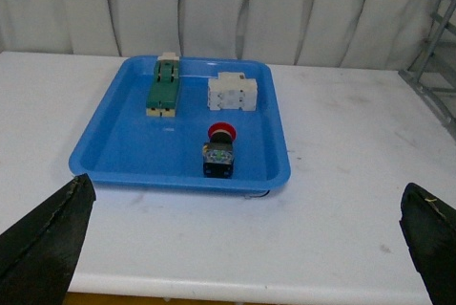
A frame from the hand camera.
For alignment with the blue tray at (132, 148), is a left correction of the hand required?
Yes.
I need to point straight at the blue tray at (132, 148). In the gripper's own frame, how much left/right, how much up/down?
4.3 inches to the left, 9.8 inches down.
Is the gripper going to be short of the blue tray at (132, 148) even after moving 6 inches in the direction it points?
Yes.
